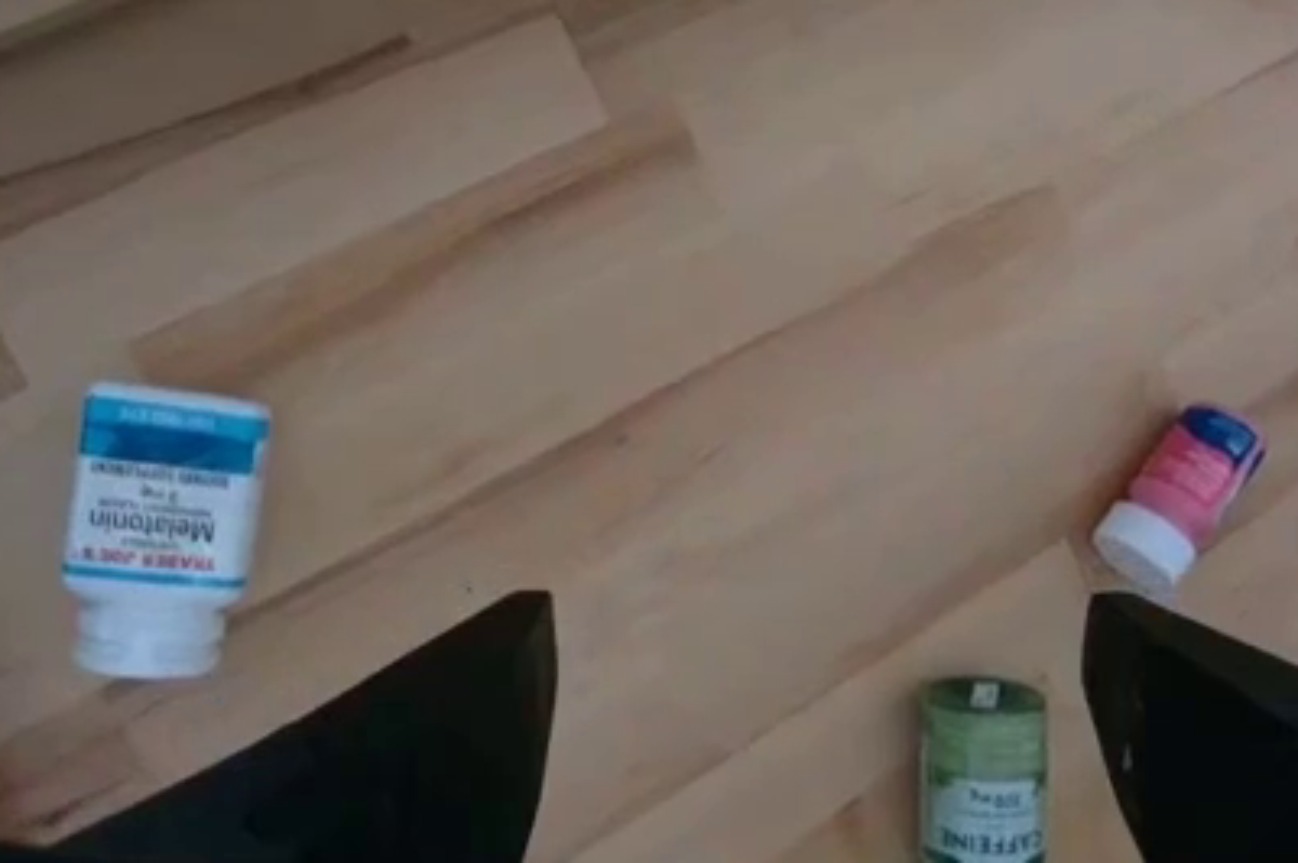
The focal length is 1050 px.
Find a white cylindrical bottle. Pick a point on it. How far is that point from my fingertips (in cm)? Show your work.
Where the fingertips would meet: pixel (834, 644), depth ≈ 11.0 cm
White cylindrical bottle: pixel (170, 446), depth ≈ 30.0 cm
Forward = object depth − fingertip depth = 30.0 − 11.0 = 19.0 cm
Right of the fingertips ≈ -17.3 cm
Down from the fingertips ≈ -2.3 cm
Straight-line distance = √(forward² + right² + down²) = √(19.0² + (-17.3)² + (-2.3)²) = 25.8 cm
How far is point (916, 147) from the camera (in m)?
0.417
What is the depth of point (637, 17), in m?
0.376
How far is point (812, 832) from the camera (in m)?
0.424
